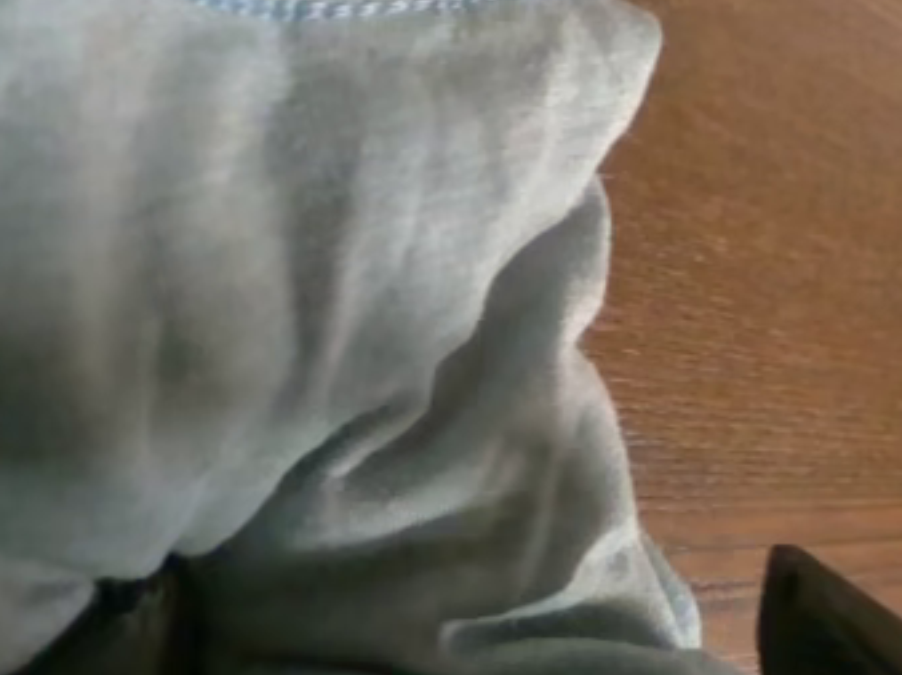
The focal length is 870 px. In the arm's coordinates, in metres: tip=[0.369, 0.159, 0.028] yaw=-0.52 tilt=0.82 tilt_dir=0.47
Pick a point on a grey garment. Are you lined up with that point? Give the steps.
Grey garment: at (132, 102)
Where the gripper would land if lowered straight down: (471, 597)
Gap right in the image ≈ -0.041 m
Gap up in the image ≈ 0.044 m
Image right, in the arm's axes = (cos(yaw), sin(yaw)) = (cos(-0.52), sin(-0.52)) = (0.868, -0.497)
Image up, in the arm's axes = (-sin(yaw), cos(yaw)) = (0.497, 0.868)
Move = gap right × image right + gap up × image up = -0.041 × (0.868, -0.497) + 0.044 × (0.497, 0.868) = (-0.014, 0.059) m
Goal = tip + move = (0.369, 0.159) + (-0.014, 0.059) = (0.355, 0.218) m
Length of the move = √((-0.014)² + 0.059²) = 0.061 m
Lined up (within 0.02 m)? 0.061 ≥ 0.02, so no
